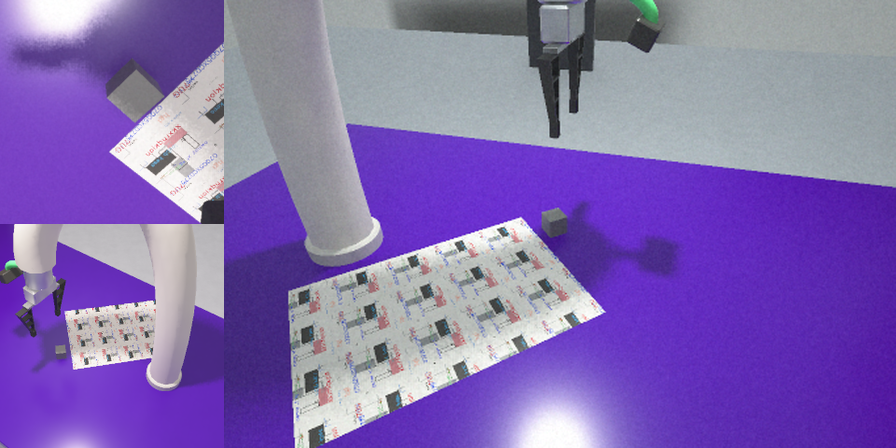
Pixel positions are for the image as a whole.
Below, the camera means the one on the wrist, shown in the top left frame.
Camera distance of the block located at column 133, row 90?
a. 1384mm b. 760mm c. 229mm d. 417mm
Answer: c.
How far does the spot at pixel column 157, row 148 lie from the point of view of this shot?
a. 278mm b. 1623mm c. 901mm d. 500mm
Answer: a.
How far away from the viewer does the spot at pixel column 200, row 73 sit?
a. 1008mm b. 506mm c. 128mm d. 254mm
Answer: d.
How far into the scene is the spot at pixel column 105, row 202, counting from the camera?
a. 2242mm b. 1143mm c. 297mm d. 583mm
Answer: c.
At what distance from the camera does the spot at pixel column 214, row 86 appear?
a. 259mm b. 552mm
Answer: a.
